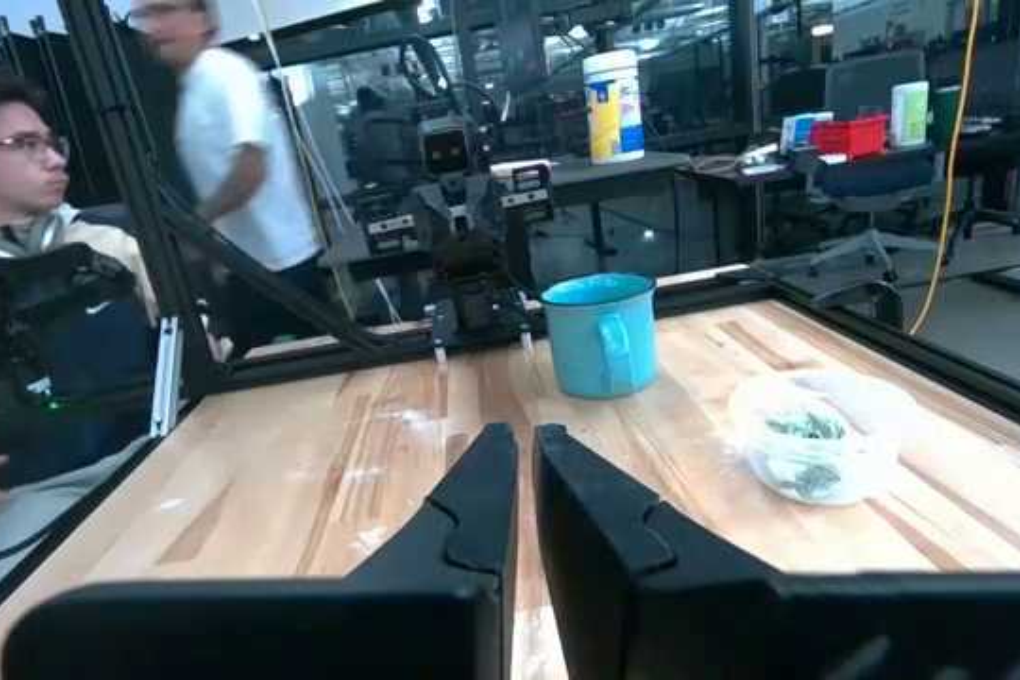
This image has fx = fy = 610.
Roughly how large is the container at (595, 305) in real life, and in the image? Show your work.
Real size ≈ 12.4 cm
Edge pixels: (597, 274), (600, 397)
Size in pixels = √((600 − 597)² + (397 − 274)²) = 123 px
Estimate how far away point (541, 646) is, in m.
0.313
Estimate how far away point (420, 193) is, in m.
0.570
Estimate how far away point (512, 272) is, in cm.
80.6
